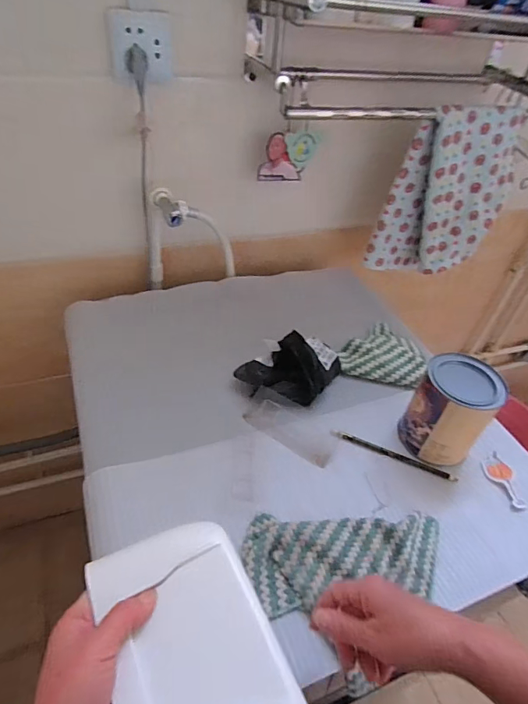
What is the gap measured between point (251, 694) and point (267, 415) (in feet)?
1.209

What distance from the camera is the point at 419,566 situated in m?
0.493

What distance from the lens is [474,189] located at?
0.844 meters

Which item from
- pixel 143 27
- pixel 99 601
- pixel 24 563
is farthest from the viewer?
pixel 24 563

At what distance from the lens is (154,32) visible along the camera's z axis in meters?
0.614

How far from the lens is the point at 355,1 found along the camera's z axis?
54.4cm

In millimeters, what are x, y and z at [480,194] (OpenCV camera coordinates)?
(420, -305, 852)

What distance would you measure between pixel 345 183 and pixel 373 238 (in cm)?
13.9

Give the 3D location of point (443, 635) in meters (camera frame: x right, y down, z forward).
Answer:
(0.126, 0.201, 0.311)

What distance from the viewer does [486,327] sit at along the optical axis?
1434 millimetres

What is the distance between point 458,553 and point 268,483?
0.767 feet

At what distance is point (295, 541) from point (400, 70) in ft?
3.077

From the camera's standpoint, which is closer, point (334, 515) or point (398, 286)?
point (334, 515)

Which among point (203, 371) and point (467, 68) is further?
point (467, 68)

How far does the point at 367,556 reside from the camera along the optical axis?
48.8cm

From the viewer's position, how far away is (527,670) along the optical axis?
282mm

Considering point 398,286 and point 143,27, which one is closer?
point 143,27

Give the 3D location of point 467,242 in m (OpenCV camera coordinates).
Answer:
(0.416, -0.224, 0.898)

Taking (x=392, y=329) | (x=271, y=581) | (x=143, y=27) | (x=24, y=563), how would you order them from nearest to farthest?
(x=271, y=581) < (x=143, y=27) < (x=392, y=329) < (x=24, y=563)

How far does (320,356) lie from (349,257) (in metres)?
0.440

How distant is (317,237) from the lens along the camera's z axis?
98.6cm

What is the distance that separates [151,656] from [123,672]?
0.060ft

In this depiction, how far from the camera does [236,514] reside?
517 millimetres
